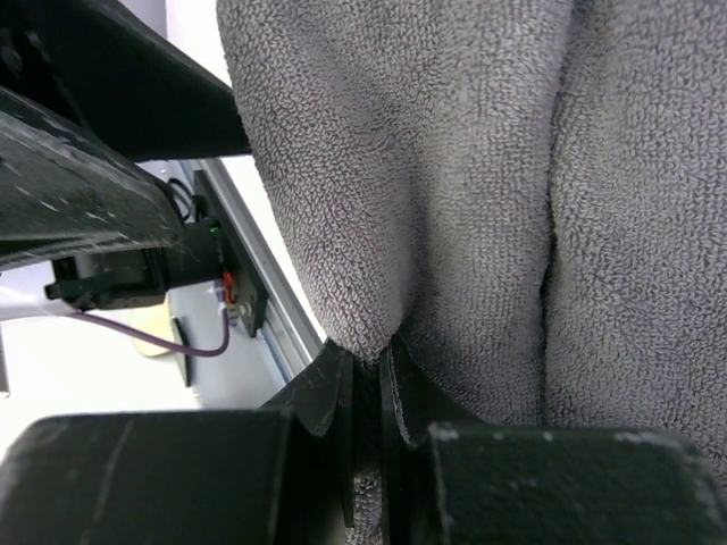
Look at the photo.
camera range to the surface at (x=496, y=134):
10.9 cm
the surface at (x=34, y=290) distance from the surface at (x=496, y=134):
39.1 cm
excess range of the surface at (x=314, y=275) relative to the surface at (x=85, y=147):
2.9 cm
